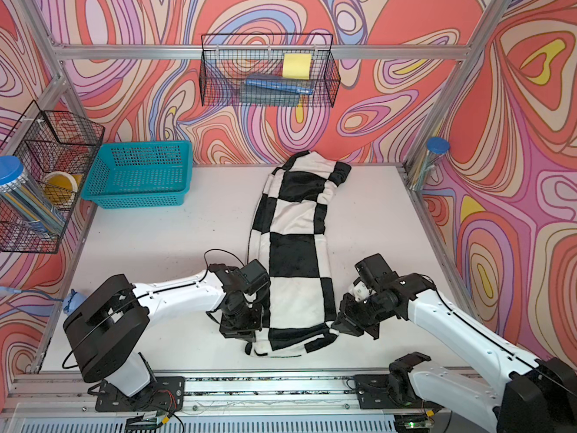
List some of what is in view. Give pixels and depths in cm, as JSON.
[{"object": "teal plastic basket", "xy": [163, 177], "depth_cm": 119.4}]
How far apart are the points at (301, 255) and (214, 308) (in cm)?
43.4
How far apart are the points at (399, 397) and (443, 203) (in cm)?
65.3
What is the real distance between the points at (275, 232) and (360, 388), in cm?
45.9
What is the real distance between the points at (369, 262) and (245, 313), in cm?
29.4
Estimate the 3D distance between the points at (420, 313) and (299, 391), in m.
0.379
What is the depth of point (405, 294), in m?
0.583
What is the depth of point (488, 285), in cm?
87.0
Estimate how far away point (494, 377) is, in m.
0.446
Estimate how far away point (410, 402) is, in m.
0.687
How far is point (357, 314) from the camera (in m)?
0.720
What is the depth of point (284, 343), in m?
0.788
